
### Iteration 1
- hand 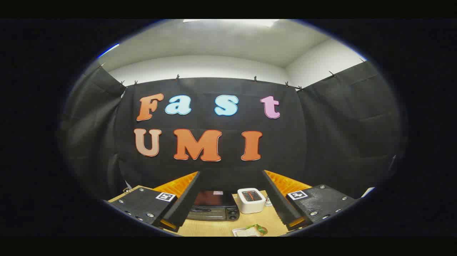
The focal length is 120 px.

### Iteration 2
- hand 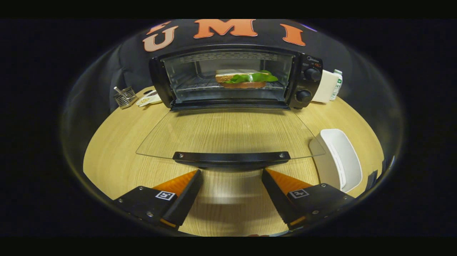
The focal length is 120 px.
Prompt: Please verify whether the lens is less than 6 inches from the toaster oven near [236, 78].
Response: No

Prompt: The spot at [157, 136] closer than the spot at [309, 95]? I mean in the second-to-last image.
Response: Yes

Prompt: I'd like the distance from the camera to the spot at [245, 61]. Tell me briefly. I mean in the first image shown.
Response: 60.1 inches, roughly.

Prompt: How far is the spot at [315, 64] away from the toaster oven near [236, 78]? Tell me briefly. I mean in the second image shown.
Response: Somewhere around 6.9 inches.

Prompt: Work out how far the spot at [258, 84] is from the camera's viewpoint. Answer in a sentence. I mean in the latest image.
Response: The camera is 8.2 inches from the spot at [258, 84].

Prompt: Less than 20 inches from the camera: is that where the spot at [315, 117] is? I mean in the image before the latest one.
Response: No

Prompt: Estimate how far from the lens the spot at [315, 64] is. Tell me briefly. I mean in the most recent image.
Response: 5.6 inches, roughly.

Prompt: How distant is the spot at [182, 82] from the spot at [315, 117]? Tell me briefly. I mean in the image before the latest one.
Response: Best guess: 47.8 inches.

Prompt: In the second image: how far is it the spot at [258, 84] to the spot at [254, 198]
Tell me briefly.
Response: roughly 9.1 inches

